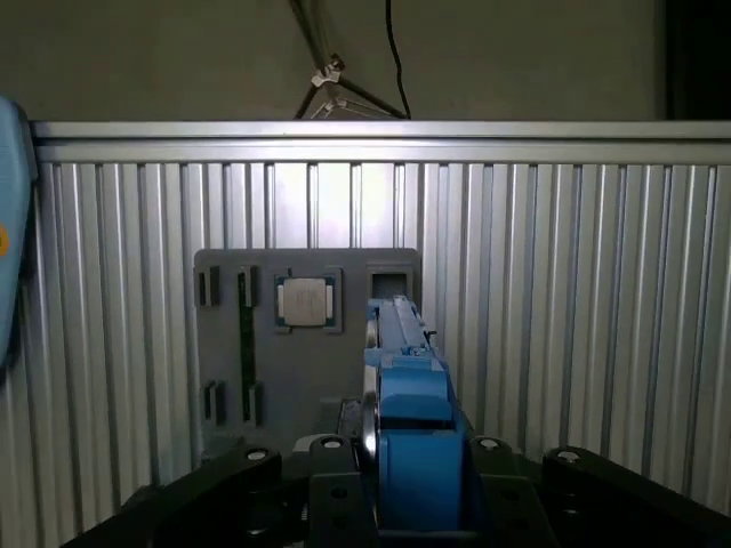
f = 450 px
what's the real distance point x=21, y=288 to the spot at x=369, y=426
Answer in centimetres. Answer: Roughly 45.0 centimeters in a straight line.
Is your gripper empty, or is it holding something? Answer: My gripper is holding something.
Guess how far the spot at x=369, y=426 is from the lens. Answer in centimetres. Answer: 12.4 centimeters from the camera.
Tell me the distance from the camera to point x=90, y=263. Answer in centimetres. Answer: I'd estimate 42.2 centimeters.
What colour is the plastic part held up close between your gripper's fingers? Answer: Blue
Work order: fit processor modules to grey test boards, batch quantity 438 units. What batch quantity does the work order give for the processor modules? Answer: The work order gives a batch quantity of 438 units.
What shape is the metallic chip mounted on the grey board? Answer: Square with rounded corners
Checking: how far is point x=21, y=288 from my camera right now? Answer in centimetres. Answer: Close to 42.7 centimeters.
